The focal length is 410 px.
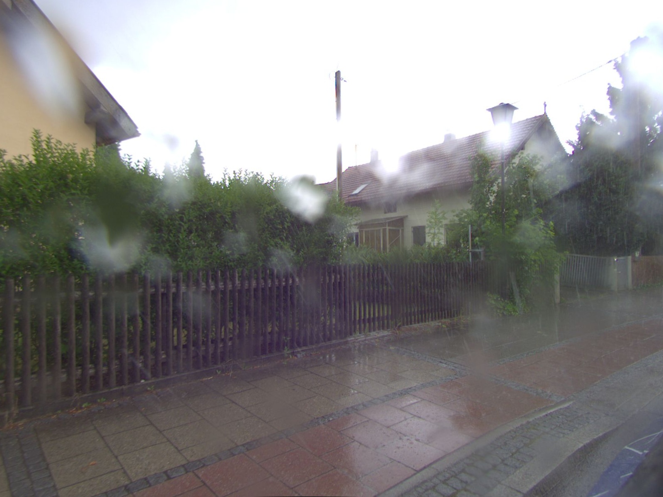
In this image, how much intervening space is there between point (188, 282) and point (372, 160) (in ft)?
82.8

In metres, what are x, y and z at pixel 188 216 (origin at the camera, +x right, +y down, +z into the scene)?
(-1.53, -0.33, 4.29)

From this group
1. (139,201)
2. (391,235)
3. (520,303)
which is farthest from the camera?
(391,235)

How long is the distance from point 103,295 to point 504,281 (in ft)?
25.1

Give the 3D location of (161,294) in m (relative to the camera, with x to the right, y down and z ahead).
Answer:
(-1.70, 0.44, 4.01)

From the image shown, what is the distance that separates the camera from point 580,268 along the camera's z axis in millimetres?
15098

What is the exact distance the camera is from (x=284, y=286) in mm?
5263

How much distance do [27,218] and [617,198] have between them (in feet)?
50.3

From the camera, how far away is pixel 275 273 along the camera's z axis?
491cm

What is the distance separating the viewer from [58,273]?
330 centimetres

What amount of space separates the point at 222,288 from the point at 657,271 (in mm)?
16735

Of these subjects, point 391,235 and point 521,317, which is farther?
point 391,235

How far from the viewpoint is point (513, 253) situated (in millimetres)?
9008

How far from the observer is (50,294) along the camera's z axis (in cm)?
328

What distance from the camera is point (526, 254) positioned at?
880cm

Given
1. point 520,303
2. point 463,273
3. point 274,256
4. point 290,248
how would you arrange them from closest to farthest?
point 274,256 < point 290,248 < point 463,273 < point 520,303

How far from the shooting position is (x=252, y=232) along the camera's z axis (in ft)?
16.2

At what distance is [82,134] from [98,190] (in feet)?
18.4

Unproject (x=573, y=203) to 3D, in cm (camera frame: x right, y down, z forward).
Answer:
(788, -143, 1393)

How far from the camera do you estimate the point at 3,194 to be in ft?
10.4

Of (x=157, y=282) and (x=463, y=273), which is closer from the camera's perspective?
(x=157, y=282)

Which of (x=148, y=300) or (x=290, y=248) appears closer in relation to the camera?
(x=148, y=300)

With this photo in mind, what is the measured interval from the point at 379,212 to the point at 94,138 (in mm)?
15816
